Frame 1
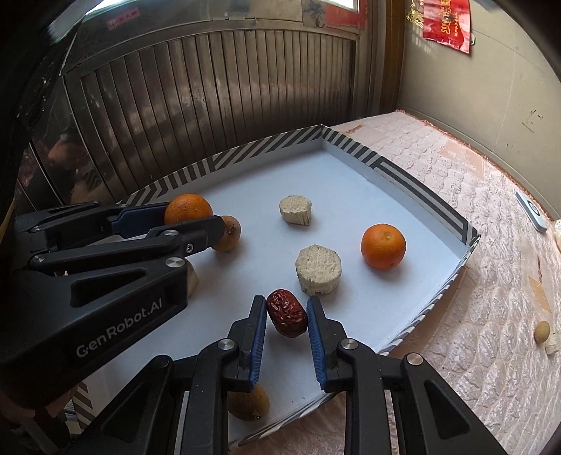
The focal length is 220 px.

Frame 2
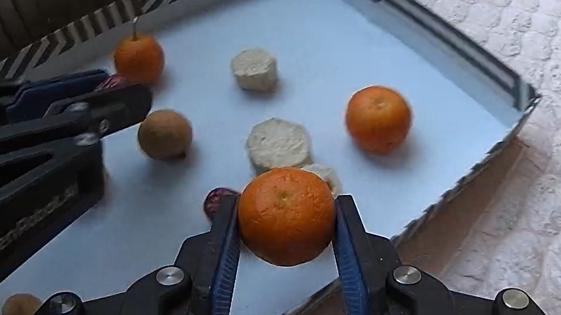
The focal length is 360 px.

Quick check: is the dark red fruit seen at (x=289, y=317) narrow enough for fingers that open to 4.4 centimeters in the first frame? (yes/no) Yes.
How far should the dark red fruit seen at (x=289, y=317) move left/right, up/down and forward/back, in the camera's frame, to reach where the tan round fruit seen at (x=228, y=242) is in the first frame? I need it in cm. 4.3 centimeters to the left; 4.0 centimeters up; 4.8 centimeters forward.
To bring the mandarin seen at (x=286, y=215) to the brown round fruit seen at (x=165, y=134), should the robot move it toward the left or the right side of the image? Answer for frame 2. Left.
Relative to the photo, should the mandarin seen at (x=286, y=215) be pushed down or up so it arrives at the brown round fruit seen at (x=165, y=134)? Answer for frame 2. Up.
